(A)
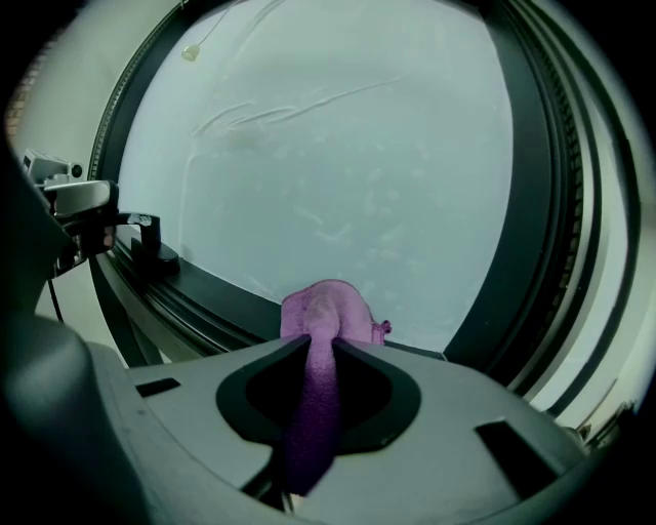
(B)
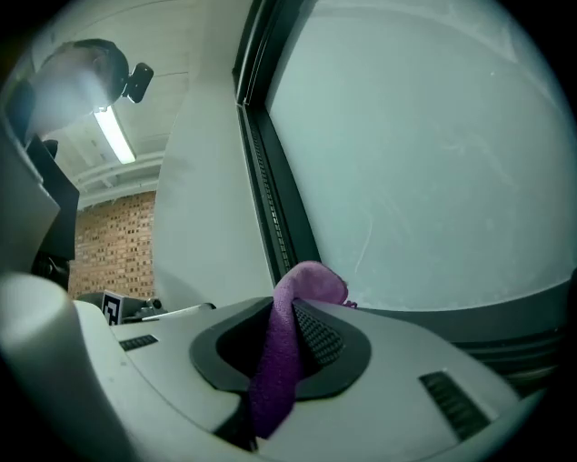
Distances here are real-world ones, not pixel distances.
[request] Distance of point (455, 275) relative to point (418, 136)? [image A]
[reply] 14.0 centimetres.
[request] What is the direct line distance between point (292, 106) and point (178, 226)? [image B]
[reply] 44.0 centimetres.
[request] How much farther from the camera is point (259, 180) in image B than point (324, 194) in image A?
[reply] 21.1 centimetres.
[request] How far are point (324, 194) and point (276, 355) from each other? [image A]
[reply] 12.9 centimetres.
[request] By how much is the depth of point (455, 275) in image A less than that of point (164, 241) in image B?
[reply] 15.8 centimetres.
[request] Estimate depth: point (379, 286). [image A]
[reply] 14.6 centimetres.
